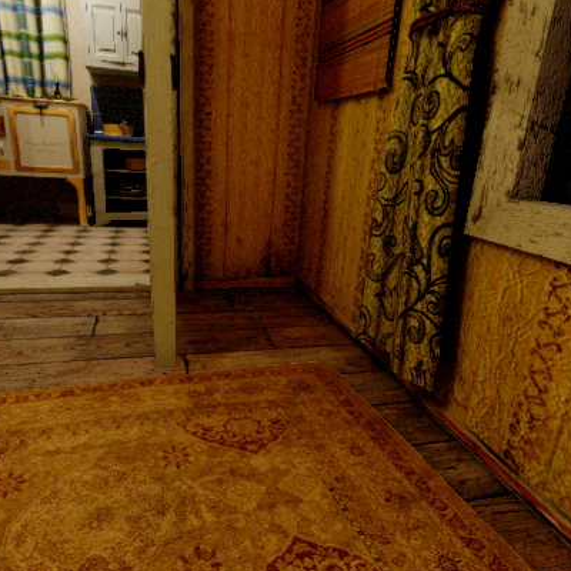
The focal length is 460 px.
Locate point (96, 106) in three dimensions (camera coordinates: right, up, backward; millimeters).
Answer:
(-1847, 1726, -4560)

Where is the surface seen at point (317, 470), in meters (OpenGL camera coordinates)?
(0.08, -0.48, -1.15)

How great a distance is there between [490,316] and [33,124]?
13.2 ft

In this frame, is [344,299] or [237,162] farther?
[237,162]

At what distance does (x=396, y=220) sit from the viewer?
1.50 meters

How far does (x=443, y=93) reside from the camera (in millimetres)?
1243

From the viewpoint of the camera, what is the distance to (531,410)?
1093 mm

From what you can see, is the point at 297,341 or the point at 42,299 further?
the point at 42,299

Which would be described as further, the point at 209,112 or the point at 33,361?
the point at 209,112

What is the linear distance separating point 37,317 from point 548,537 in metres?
2.07

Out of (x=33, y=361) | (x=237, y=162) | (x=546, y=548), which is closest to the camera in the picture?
(x=546, y=548)

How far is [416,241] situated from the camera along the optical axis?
1.34 m

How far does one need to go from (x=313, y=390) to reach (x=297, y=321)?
70 cm

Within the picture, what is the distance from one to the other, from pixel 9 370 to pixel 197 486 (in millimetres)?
937

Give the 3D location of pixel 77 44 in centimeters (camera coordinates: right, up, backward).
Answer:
(-194, 222, -439)

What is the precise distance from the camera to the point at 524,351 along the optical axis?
1117mm

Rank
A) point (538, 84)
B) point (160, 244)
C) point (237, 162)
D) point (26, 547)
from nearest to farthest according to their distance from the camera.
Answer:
point (26, 547) < point (538, 84) < point (160, 244) < point (237, 162)

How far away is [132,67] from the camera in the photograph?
415 cm

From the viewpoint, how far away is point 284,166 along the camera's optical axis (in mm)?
2605

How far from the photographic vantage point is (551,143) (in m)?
1.16

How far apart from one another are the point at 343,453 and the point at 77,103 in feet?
12.7

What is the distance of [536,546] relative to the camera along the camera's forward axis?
98 cm

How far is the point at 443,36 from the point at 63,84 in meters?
4.17
